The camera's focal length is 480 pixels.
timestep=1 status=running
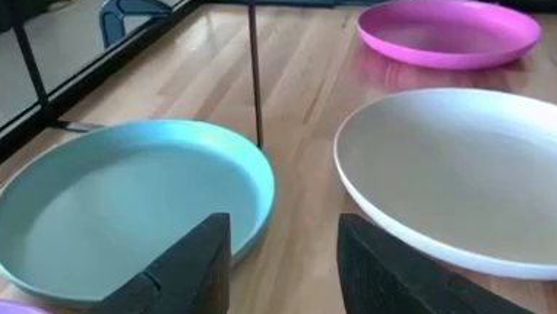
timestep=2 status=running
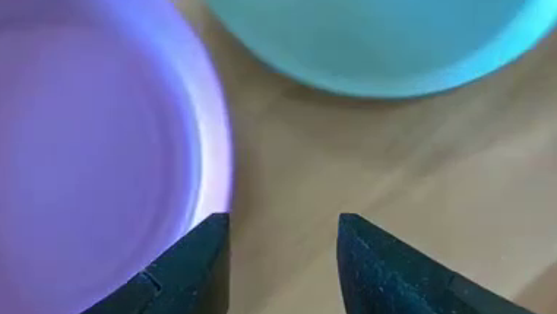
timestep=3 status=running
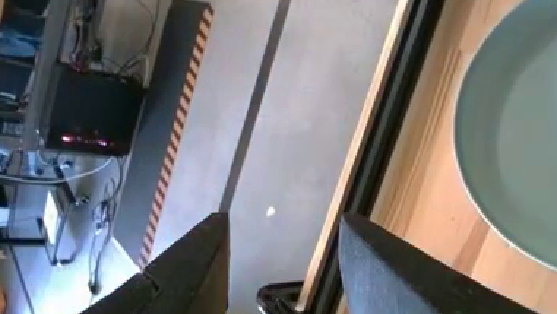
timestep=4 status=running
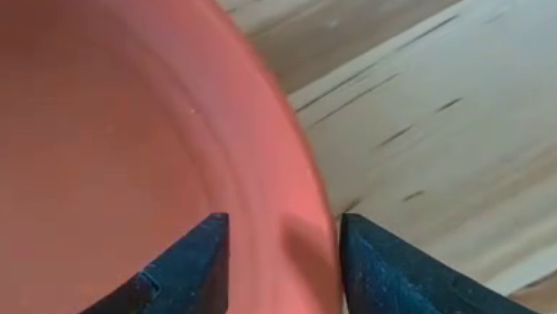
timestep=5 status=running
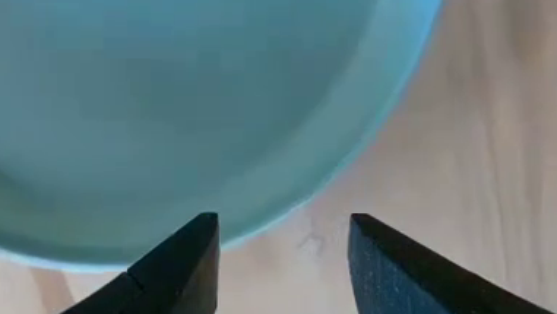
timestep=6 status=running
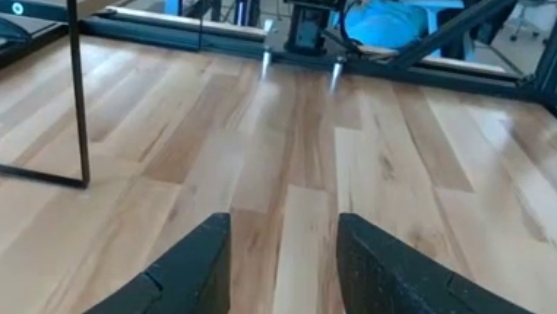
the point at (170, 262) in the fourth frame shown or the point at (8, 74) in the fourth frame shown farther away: point at (8, 74) in the fourth frame shown
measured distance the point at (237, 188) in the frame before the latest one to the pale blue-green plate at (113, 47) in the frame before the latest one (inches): 2.1
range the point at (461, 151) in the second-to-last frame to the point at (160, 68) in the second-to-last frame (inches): 3.6
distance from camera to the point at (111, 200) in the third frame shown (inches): 117.9
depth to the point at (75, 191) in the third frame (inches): 138.6
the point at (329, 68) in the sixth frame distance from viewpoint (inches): 28.8
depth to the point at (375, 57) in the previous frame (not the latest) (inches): 4.8
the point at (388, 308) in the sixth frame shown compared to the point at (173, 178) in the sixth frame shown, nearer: point at (388, 308) in the sixth frame shown
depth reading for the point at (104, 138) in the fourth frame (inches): 4.6
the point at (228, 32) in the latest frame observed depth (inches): 30.4
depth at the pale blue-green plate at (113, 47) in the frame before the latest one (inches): 5.2
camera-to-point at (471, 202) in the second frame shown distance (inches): 8.6
